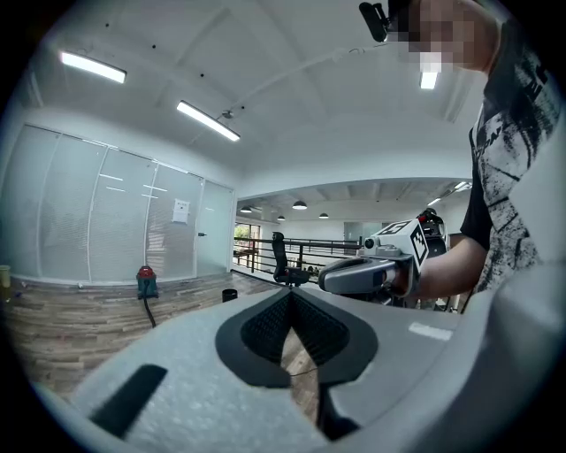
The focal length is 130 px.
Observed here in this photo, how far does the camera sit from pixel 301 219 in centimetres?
559.0

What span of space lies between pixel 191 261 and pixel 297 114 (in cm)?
413.0

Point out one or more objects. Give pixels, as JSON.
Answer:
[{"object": "vacuum cleaner", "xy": [147, 282]}]

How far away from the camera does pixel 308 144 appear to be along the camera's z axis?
9.075ft

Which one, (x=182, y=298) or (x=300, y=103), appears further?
(x=300, y=103)

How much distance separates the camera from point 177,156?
7.411 ft

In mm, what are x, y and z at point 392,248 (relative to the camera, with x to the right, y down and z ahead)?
(165, 39, 177)

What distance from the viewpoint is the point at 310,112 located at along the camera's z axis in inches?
96.20

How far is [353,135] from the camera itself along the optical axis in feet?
7.442

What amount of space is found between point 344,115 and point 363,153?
1134 millimetres

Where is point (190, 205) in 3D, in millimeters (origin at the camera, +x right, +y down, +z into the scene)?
(-2196, -409, 2628)

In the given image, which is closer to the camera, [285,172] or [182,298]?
[182,298]

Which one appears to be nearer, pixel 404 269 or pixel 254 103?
pixel 404 269

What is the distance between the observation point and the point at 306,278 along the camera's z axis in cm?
203.6

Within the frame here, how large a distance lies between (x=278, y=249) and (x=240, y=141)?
3126 mm

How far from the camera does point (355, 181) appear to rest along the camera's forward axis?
2.224m

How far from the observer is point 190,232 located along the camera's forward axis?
103.76 inches

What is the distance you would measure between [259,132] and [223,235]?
9.579 feet
